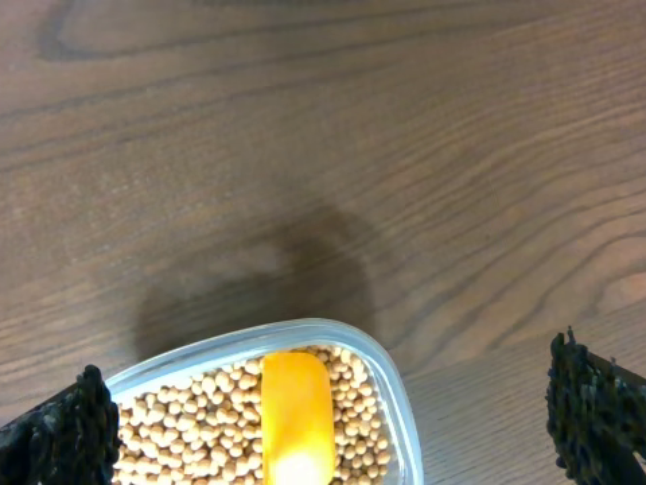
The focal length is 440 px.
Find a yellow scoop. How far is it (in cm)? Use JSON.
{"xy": [296, 381], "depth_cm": 19.1}
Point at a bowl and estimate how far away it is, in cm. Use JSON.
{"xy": [203, 356], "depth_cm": 20.0}
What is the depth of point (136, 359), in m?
0.26
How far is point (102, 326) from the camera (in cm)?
26.1
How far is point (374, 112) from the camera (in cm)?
27.0
